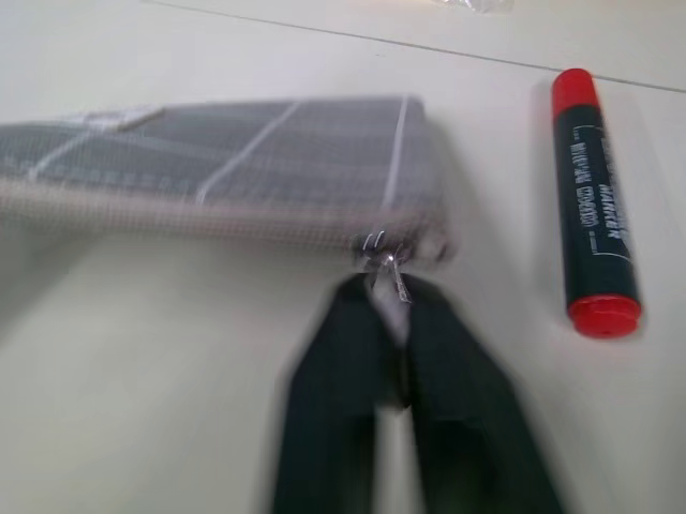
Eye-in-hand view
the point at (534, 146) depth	7 inches.
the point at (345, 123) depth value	5 inches.
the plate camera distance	No plate in this image.
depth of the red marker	5 inches.
